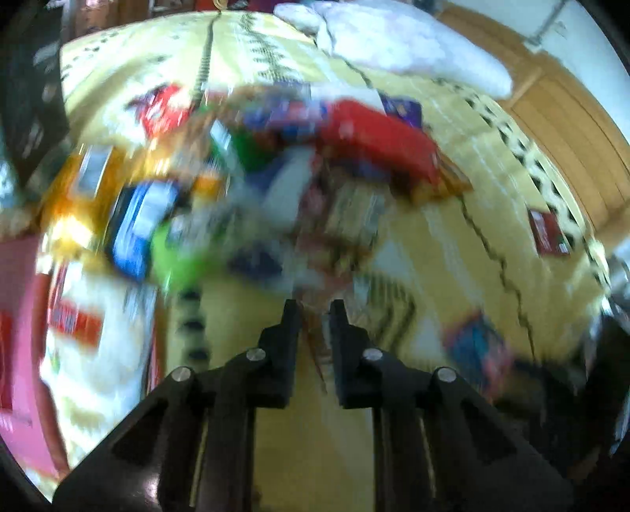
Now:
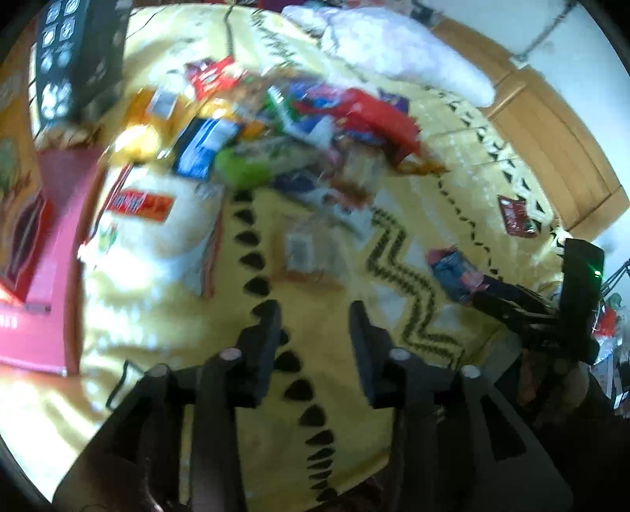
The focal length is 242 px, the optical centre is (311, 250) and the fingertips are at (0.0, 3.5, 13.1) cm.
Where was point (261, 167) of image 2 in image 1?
[204, 253]
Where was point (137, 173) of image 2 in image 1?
[74, 272]
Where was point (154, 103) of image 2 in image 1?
[82, 174]
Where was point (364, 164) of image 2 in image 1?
[360, 206]
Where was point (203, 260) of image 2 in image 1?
[143, 393]
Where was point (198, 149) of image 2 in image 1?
[129, 236]
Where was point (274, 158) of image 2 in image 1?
[219, 238]
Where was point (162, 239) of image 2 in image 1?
[96, 373]
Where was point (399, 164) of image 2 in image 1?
[413, 193]
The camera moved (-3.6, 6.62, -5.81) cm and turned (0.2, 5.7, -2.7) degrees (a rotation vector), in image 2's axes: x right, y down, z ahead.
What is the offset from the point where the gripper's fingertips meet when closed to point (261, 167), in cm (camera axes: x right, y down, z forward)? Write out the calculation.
In image 1: (204, 253)
Lens distortion: small
Corrected for the turn = (204, 253) rotated by (-0.2, -5.7, 2.7) degrees = (174, 248)
Disparity in x = 174 - 261 = -87 px
Pixels from centre = 174 - 311 = -137 px
Depth = (focal length · move right - pixels from centre · move ahead) / disparity = (242 · (-3.6) - (-137) · (-5.81)) / (-87) = (-871.2 - 795.97) / (-87) = -1667.17 / (-87) = 19.2 cm
Right of the camera ≈ -4.2 cm
Down from the camera ≈ -7.0 cm
Offset = (right, down, depth) - fingertips = (-4.2, -7.0, 19.2) - (0.0, 3.5, 13.1) = (-4.2, -10.5, 6.1) cm
Between the fingers? no
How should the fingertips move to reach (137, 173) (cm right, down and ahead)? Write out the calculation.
In image 1: (74, 272)
Lens distortion: too large to triangulate
Depth ≈ 13.6 cm
Right of the camera ≈ -12.7 cm
Down from the camera ≈ -5.6 cm
Offset = (right, down, depth) - fingertips = (-12.7, -5.6, 13.6) - (0.0, 3.5, 13.1) = (-12.7, -9.1, 0.5) cm
Between the fingers? no
